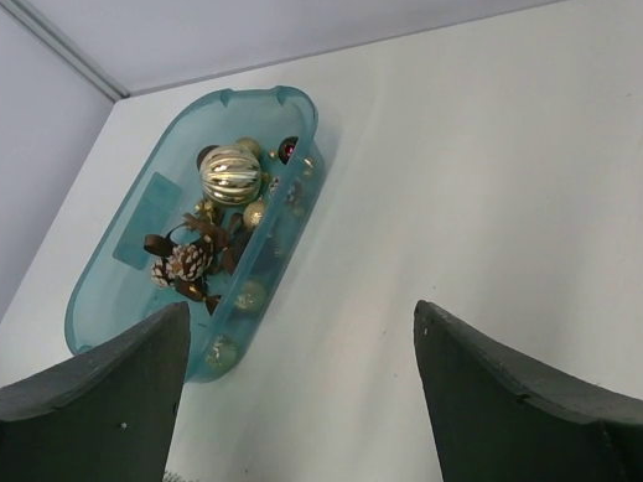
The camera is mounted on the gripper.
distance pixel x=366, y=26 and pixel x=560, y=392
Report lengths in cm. 65.8
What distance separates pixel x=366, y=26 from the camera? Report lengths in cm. 65.9
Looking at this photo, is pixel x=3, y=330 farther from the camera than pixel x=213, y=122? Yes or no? yes
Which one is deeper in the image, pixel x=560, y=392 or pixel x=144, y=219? pixel x=144, y=219
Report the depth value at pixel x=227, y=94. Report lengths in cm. 61.5
